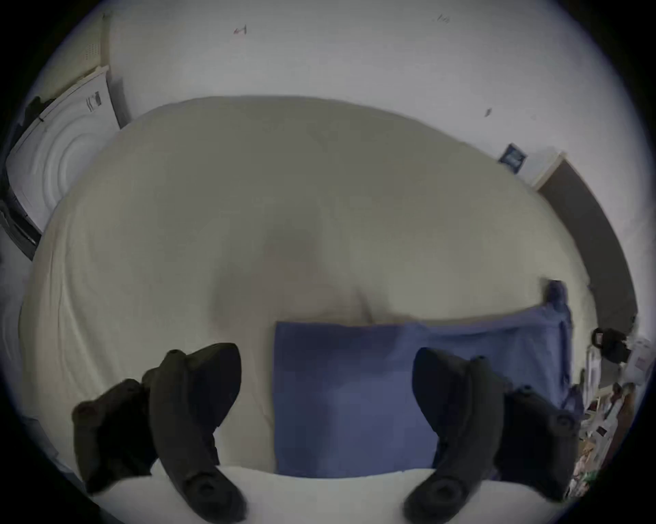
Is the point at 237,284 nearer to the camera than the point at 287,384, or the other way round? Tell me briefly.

I'd say the point at 287,384.

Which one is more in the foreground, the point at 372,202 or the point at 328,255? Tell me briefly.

That's the point at 328,255.

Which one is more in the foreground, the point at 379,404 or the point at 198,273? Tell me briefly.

The point at 379,404 is nearer.

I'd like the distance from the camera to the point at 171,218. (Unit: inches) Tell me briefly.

About 6.9 in from the camera.

